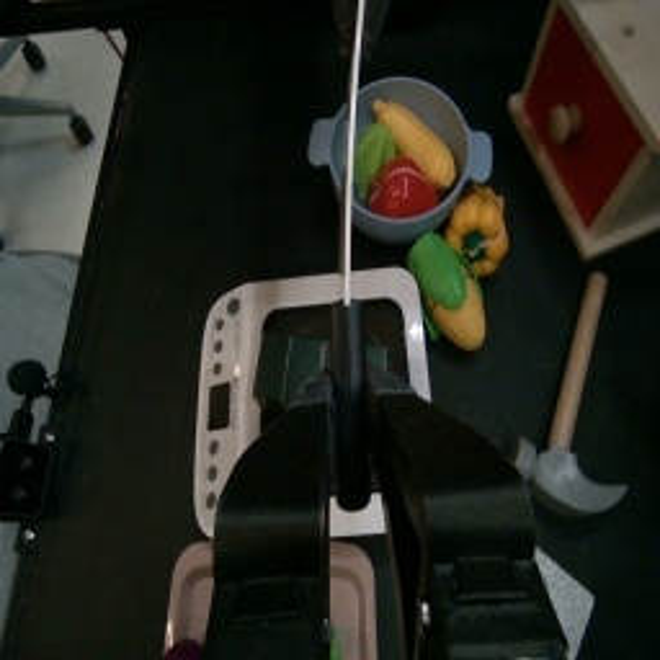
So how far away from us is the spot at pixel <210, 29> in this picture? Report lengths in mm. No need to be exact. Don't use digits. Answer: Four hundred ninety-five millimetres
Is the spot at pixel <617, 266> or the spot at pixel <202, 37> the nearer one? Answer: The spot at pixel <617, 266>
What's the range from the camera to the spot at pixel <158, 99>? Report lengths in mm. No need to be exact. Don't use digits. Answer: Four hundred sixty-five millimetres
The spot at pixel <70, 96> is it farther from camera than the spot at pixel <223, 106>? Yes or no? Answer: Yes
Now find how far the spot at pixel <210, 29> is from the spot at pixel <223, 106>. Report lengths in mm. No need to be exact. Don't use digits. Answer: One hundred four millimetres
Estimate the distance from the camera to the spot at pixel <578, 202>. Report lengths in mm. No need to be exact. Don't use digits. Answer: Three hundred sixty-two millimetres
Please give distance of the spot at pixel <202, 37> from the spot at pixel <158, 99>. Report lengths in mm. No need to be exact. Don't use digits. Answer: Eighty-five millimetres
